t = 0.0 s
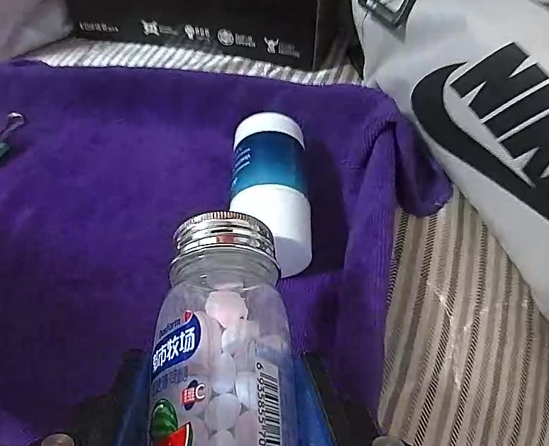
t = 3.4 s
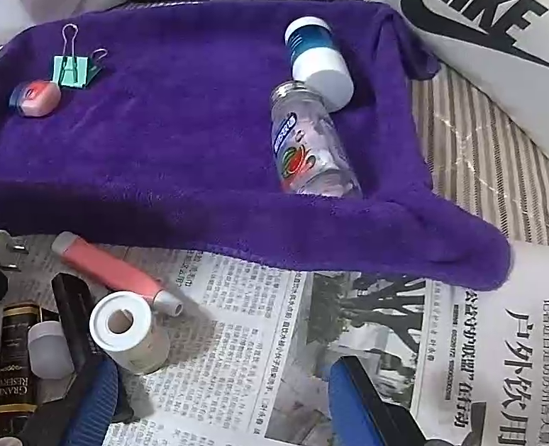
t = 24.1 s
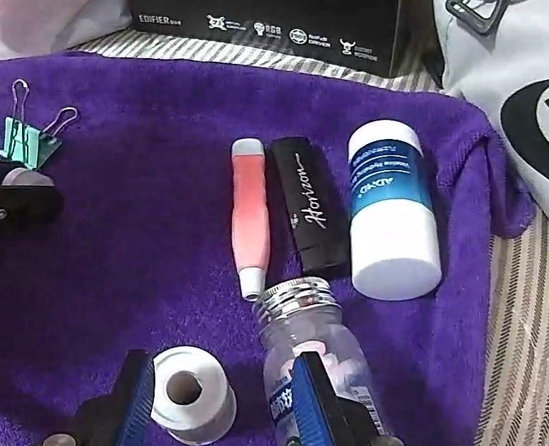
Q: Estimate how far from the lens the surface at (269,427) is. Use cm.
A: It's roughly 14.8 cm from the lens.
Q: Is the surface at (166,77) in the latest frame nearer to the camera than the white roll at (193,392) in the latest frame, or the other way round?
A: It looks like the white roll at (193,392) in the latest frame is nearer.
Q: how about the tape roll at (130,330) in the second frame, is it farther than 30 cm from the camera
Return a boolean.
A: false
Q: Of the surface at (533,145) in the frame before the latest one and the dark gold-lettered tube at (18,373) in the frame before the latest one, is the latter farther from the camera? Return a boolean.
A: false
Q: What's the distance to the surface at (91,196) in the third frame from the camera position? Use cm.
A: That's 21.8 cm.
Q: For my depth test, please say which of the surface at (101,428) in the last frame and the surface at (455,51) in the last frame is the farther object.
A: The farther one is the surface at (455,51) in the last frame.
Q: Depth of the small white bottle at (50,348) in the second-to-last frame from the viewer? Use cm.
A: It's roughly 17.5 cm from the lens.
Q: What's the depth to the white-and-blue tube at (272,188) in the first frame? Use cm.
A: That's 18.3 cm.
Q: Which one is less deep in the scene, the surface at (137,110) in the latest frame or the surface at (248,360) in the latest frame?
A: The surface at (248,360) in the latest frame.
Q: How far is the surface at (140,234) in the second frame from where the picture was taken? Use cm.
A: 22.2 cm.
